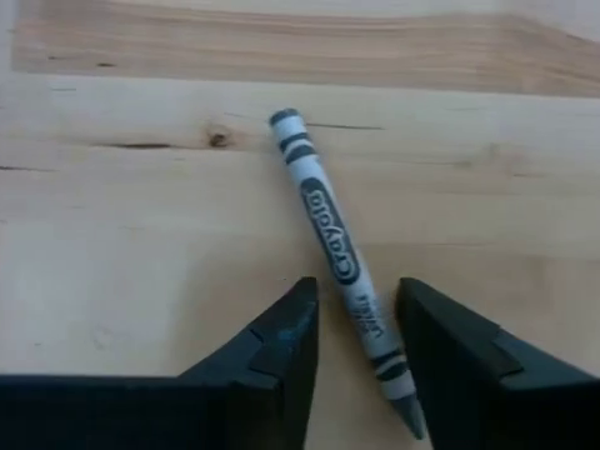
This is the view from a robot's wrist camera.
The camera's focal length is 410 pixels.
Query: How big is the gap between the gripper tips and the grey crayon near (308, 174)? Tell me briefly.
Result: Looks like 37 millimetres.
